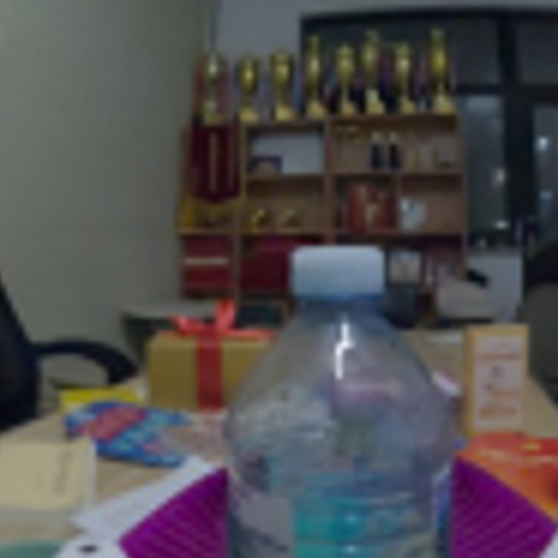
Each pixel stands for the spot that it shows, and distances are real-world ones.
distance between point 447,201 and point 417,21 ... 1365 millimetres
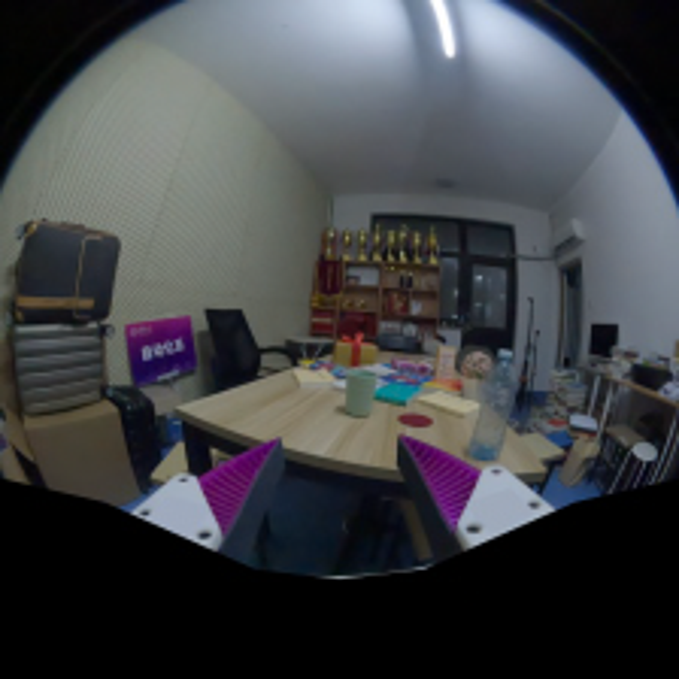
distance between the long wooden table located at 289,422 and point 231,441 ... 141 millimetres
